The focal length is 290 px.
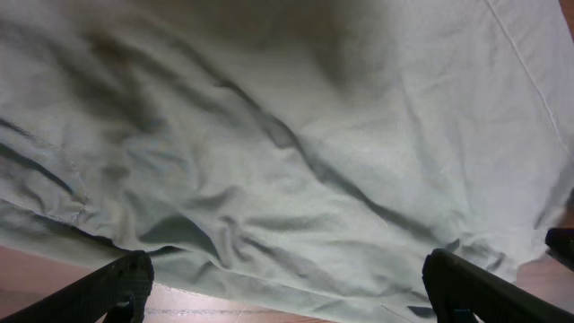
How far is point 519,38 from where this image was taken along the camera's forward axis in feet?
0.689

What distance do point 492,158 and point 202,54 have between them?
0.788 ft

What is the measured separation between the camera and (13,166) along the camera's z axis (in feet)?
0.438

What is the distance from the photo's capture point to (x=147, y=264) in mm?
94

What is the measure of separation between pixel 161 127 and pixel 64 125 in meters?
0.043

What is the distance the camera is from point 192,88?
0.488 feet

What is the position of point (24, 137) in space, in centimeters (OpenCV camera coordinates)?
(-12.1, -1.1, 13.2)

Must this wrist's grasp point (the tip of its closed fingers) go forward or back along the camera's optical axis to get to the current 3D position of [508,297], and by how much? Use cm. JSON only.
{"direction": "back", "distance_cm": 3.3}

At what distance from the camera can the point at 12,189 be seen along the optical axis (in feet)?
0.447

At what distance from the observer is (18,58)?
12.3 cm

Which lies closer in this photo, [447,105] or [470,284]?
[470,284]

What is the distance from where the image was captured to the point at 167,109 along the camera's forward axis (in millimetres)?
148

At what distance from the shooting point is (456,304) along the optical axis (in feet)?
0.267

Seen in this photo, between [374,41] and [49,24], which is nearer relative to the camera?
[49,24]

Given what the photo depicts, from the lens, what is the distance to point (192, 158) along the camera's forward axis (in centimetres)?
16.0

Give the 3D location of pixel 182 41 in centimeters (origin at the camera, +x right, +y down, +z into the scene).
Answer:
(-5.2, -5.9, 14.1)

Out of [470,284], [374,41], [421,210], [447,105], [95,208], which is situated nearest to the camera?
[470,284]

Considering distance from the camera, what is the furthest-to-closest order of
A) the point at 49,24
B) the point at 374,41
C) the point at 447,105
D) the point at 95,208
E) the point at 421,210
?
the point at 421,210
the point at 447,105
the point at 374,41
the point at 95,208
the point at 49,24

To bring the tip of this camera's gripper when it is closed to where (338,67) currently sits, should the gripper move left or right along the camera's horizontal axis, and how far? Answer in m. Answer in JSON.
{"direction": "right", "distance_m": 0.030}

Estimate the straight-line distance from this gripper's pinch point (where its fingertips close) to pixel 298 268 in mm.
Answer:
121

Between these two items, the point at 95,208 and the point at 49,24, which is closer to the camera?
the point at 49,24

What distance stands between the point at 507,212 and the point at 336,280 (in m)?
0.180

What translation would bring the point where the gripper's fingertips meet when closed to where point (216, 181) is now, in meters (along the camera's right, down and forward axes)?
(-0.041, -0.023, 0.074)

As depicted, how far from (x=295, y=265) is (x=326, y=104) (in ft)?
0.373

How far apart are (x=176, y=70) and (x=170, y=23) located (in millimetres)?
21

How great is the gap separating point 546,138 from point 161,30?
1.037ft

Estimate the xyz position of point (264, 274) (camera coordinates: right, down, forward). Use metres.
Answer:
(-0.017, 0.077, 0.200)
